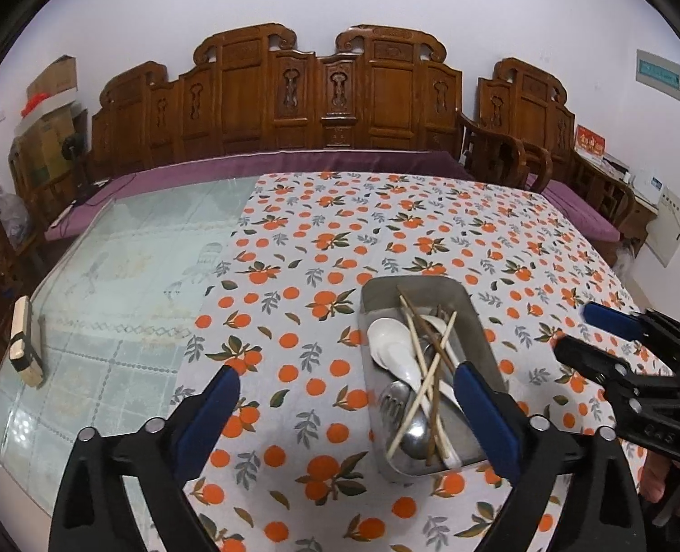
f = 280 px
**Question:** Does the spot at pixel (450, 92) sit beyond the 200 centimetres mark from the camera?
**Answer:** No

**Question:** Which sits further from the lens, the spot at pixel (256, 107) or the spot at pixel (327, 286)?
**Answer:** The spot at pixel (256, 107)

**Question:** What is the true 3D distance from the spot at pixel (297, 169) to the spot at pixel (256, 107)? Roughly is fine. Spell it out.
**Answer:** Forty-nine centimetres

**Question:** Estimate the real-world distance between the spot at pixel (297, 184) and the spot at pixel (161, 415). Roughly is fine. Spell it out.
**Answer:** Fifty-four centimetres

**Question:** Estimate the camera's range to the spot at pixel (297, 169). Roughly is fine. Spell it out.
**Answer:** Ninety-seven centimetres

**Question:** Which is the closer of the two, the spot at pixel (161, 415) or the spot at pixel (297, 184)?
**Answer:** The spot at pixel (161, 415)

